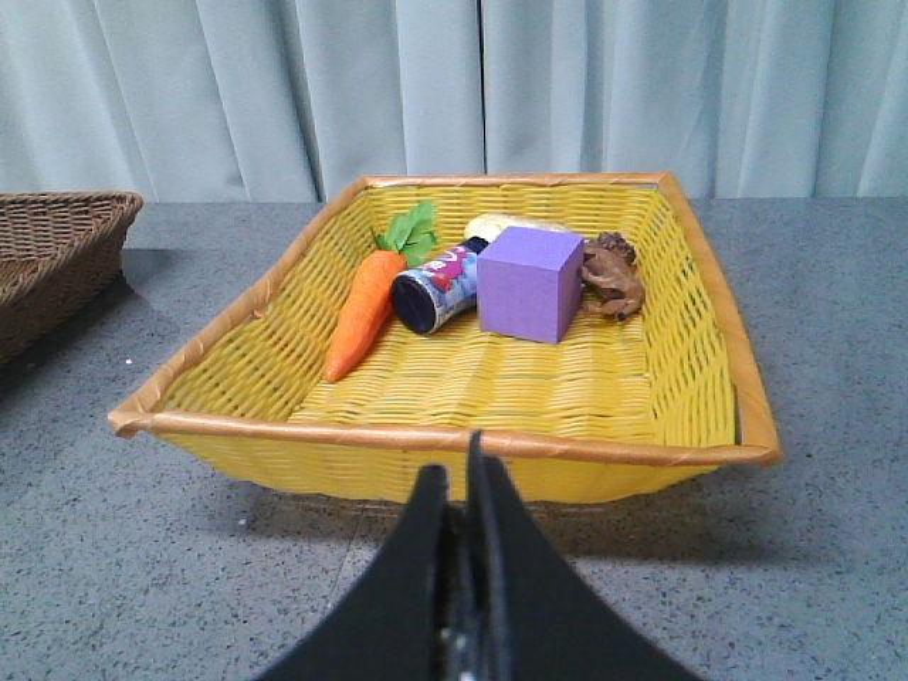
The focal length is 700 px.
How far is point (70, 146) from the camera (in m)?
0.832
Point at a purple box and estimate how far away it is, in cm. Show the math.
Pixel: (528, 270)
Edge pixels: (522, 336), (535, 229)
Apparent size = √((535 − 522)² + (336 − 229)²) = 108 px
True size ≈ 7.9 cm
Depth = focal length × true size ÷ apparent size = 700 × 7.9 ÷ 108 = 51.2 cm
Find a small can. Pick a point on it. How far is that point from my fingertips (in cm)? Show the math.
Where the fingertips would meet: at (467, 515), depth ≈ 11.7 cm
Small can: at (433, 291), depth ≈ 49.0 cm
Forward = object depth − fingertip depth = 49.0 − 11.7 = 37.3 cm
Right of the fingertips ≈ -1.4 cm
Down from the fingertips ≈ -5.5 cm
Distance = √(forward² + right² + down²) = √(37.3² + (-1.4)² + (-5.5)²) = 37.7 cm
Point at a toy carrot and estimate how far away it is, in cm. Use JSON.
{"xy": [407, 240], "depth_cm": 57.0}
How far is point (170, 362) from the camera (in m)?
0.364
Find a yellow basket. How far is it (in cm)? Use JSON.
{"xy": [632, 407], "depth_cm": 41.5}
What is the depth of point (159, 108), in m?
0.775
